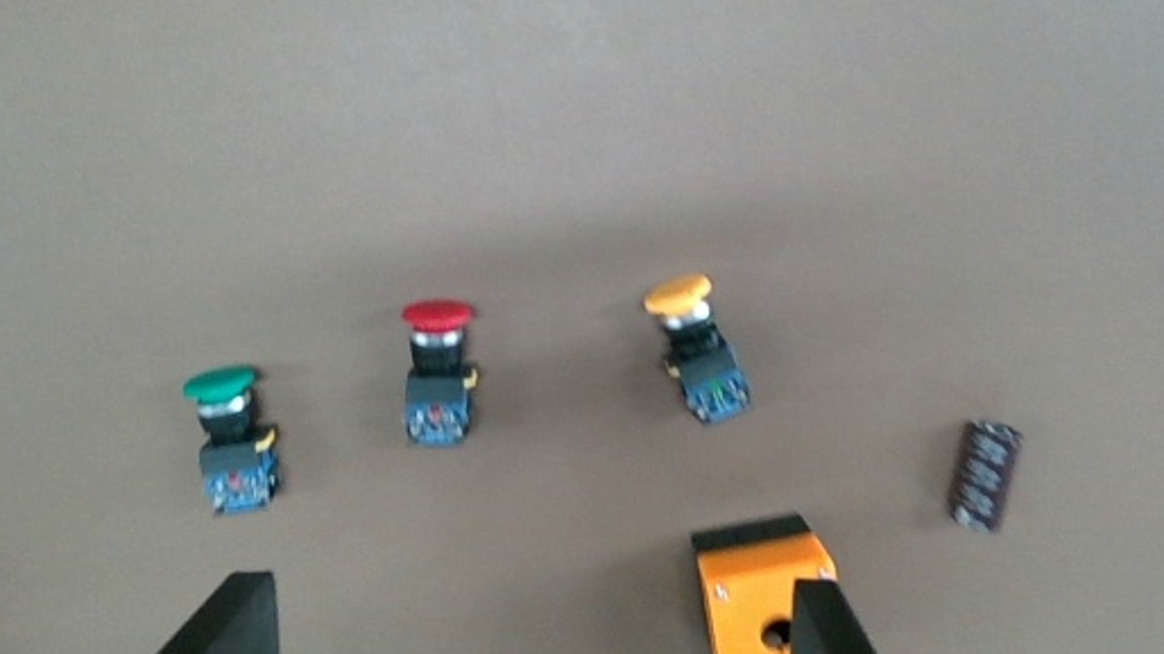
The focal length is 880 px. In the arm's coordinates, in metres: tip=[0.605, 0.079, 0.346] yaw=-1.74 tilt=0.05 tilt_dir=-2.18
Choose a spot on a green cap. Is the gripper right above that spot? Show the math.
Green cap: pixel (216, 385)
Spot straight below the gripper: (549, 302)
Offset right in the image ≈ -0.187 m
Offset up in the image ≈ -0.040 m
Image right, in the arm's axes = (cos(yaw), sin(yaw)) = (cos(-1.74), sin(-1.74)) = (-0.168, -0.986)
Image up, in the arm's axes = (-sin(yaw), cos(yaw)) = (0.986, -0.168)
Move = offset right × image right + offset up × image up = -0.187 × (-0.168, -0.986) + (-0.040) × (0.986, -0.168) = (-0.008, 0.191) m
New position = tip + move = (0.605, 0.079) + (-0.008, 0.191) = (0.597, 0.270) m
Distance to move = √((-0.008)² + 0.191²) = 0.191 m
Lined up (within 0.02 m)? 0.191 ≥ 0.02, so no
